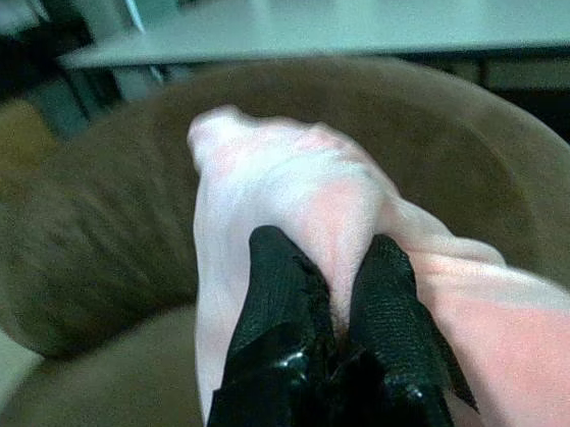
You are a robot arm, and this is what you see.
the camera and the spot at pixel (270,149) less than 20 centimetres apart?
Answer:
yes
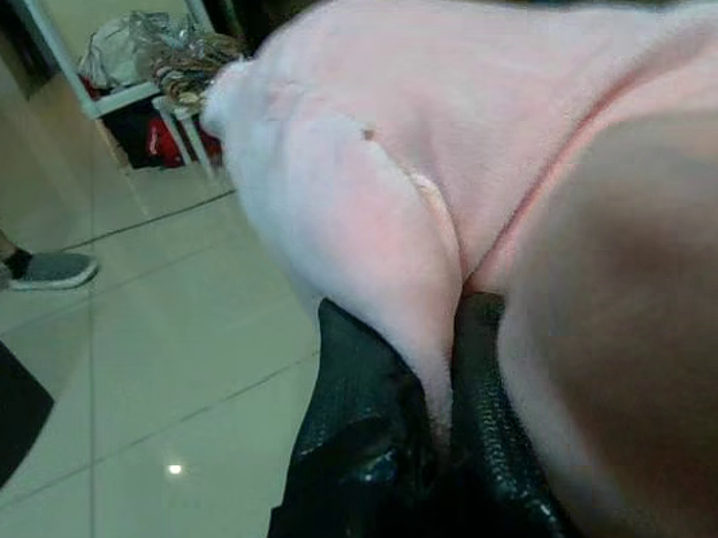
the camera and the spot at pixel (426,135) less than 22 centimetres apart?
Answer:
yes
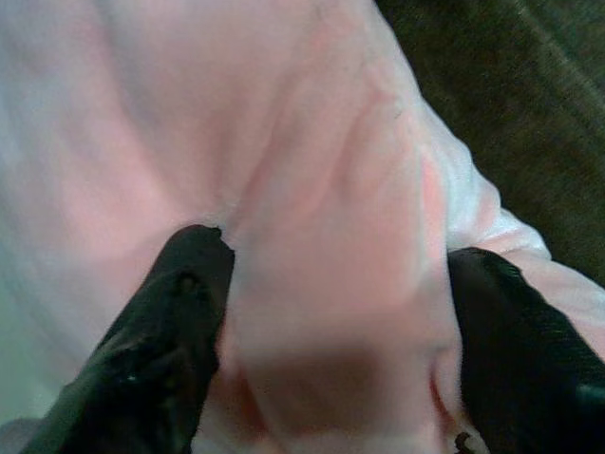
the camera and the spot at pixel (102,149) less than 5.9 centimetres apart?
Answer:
no
